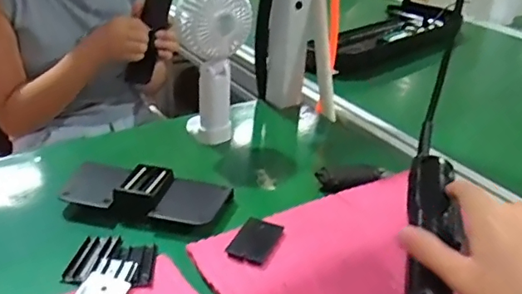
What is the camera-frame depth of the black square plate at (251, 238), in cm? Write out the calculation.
Opposite edges: (225, 251), (284, 228)
Real size across the view ≈ 5.7 cm
Size in the image = √((284 - 225)² + (251 - 228)²) = 63 px
Focal length ≈ 520 px
Depth = focal length × real size / size in the image = 520 × 5.7 / 63 = 47.0 cm
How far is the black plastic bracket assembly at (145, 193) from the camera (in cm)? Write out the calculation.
Opposite edges: (69, 179), (225, 203)
Real size across the view ≈ 15.9 cm
Size in the image = √((225 - 69)² + (203 - 179)²) = 158 px
Depth = focal length × real size / size in the image = 520 × 15.9 / 158 = 52.3 cm
